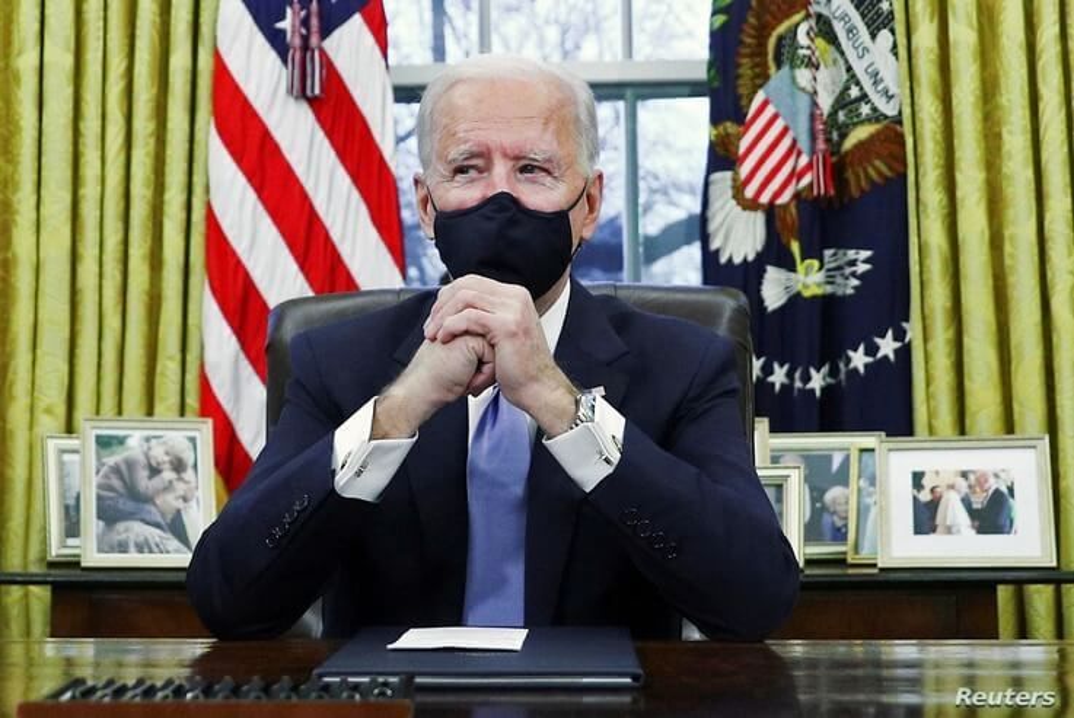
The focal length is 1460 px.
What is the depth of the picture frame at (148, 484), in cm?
306.2
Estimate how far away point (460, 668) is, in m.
1.234
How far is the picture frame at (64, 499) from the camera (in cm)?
314.8
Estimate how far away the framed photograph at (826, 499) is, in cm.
304.1
